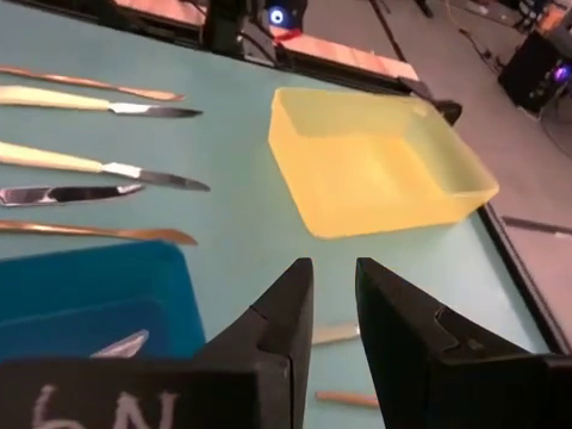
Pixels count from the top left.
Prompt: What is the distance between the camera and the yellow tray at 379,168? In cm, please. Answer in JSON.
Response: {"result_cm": 53.3}

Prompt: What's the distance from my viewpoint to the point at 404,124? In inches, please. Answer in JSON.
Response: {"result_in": 22.9}

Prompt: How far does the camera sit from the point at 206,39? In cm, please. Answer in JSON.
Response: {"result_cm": 57.0}

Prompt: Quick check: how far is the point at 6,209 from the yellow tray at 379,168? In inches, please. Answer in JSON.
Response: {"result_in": 16.4}

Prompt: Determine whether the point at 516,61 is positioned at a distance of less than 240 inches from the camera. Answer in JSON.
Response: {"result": true}

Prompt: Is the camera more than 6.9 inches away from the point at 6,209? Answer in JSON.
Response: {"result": true}

